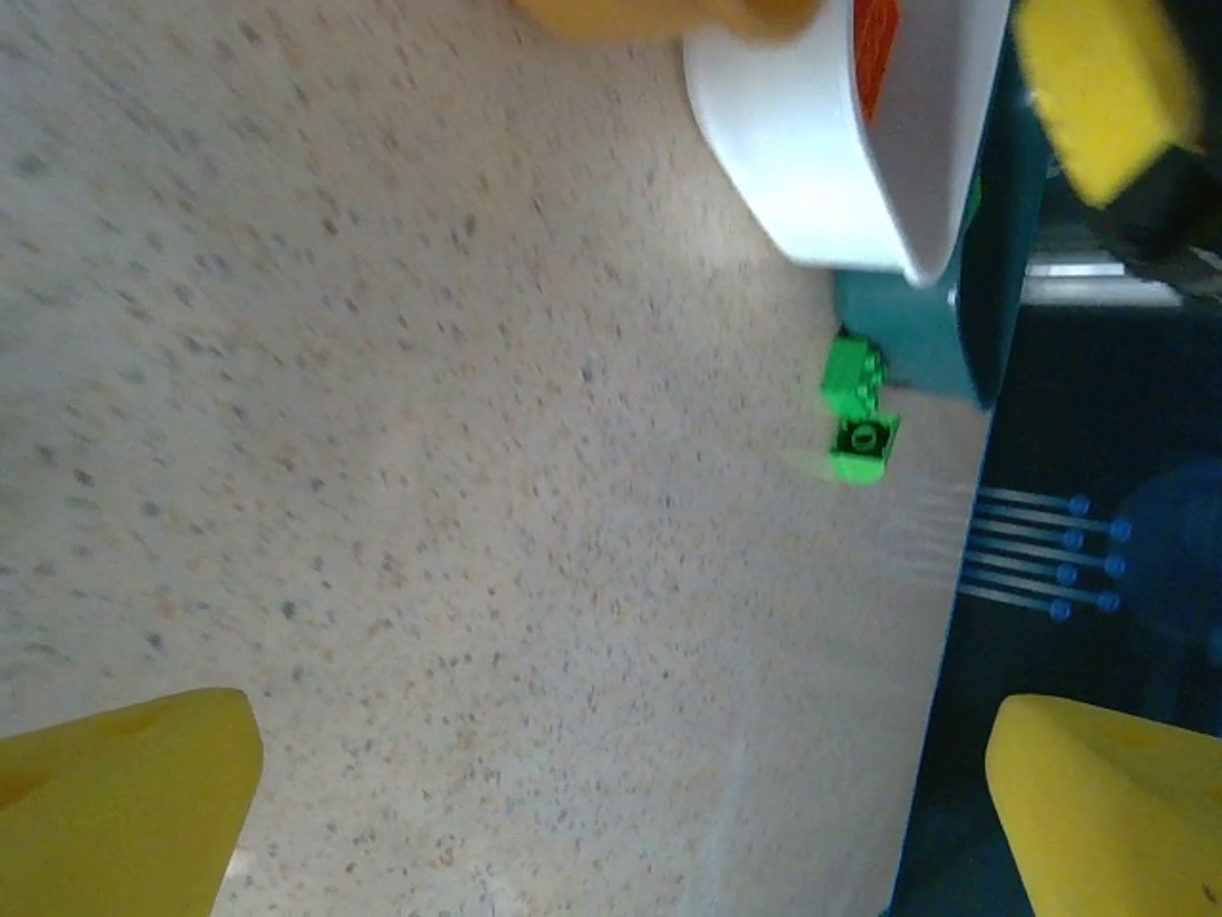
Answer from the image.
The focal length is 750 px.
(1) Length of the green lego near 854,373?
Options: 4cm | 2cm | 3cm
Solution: 4cm
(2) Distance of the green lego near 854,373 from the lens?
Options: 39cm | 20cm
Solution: 39cm
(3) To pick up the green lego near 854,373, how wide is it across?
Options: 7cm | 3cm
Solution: 3cm
